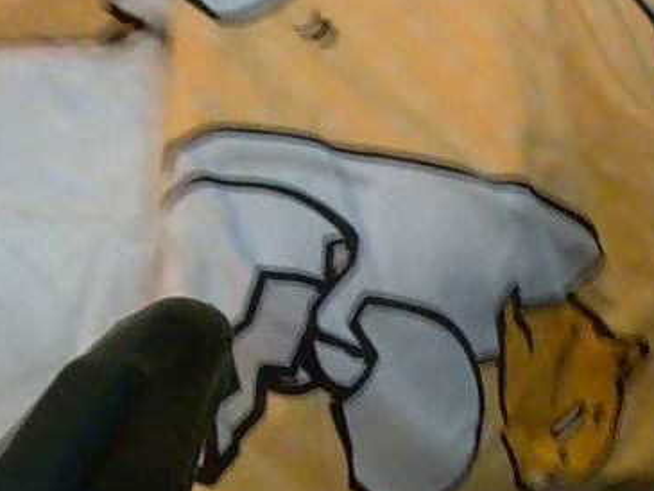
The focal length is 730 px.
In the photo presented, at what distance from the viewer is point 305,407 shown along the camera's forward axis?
0.291 m

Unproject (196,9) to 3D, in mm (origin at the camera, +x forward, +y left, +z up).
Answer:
(373, 64, 115)

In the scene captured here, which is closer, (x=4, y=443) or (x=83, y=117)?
(x=4, y=443)

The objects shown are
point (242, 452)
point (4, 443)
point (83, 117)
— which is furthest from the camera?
point (83, 117)

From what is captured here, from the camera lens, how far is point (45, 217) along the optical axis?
1.098 feet

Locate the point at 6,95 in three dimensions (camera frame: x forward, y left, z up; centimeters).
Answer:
(41.2, 17.0, 7.9)

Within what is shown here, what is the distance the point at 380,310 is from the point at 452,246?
0.165ft

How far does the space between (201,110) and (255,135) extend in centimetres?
2.7

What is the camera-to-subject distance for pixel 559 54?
0.394 m

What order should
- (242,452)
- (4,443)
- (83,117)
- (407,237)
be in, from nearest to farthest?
1. (4,443)
2. (242,452)
3. (407,237)
4. (83,117)

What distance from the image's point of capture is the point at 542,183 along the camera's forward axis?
14.76 inches

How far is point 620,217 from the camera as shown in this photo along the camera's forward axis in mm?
410

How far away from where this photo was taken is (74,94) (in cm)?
40.8

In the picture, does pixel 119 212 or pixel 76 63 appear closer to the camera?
pixel 119 212

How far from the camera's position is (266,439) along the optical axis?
0.917ft

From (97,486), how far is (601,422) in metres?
0.444

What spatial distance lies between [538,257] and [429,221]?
0.075 m

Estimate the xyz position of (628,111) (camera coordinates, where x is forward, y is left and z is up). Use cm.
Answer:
(40.2, -16.9, 7.5)

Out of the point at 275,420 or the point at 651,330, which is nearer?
the point at 275,420

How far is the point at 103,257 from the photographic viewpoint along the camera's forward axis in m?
0.319

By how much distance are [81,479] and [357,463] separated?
0.831 feet

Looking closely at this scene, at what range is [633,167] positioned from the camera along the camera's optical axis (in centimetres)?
40.6

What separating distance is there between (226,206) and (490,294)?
0.133m
